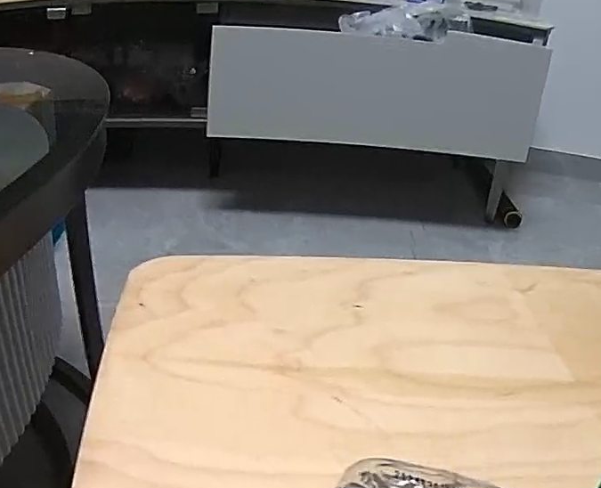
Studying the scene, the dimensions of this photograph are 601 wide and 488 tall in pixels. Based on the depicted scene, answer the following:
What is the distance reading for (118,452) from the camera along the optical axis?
0.811 ft

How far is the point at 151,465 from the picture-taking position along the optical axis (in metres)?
0.243

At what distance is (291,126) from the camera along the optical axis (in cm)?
120.3

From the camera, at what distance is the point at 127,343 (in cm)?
31.2

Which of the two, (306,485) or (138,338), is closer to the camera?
(306,485)

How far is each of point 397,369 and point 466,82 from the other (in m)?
0.963

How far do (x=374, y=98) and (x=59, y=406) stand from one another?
0.742 m

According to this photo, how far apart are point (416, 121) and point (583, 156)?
758mm

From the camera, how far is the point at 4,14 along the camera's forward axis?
1.201 meters

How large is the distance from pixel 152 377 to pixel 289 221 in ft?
3.448

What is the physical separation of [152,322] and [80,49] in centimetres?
109.5

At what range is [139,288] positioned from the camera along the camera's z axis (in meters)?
0.357

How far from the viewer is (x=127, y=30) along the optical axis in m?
1.263

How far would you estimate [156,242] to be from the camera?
4.026 ft

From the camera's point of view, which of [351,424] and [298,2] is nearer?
[351,424]

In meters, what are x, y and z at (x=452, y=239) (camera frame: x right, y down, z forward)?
(0.303, -0.011, 1.313)

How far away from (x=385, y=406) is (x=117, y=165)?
1376 millimetres

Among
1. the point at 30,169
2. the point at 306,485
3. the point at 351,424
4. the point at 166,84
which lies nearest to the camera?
the point at 306,485

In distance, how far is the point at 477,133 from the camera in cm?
120.6

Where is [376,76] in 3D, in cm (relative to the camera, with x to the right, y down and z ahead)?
(12.6, -30.2, 116.0)

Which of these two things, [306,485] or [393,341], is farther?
[393,341]

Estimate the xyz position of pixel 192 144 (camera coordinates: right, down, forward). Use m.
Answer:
(-0.275, -0.255, 1.664)

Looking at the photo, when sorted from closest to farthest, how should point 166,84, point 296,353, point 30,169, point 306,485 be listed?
point 306,485 < point 296,353 < point 30,169 < point 166,84
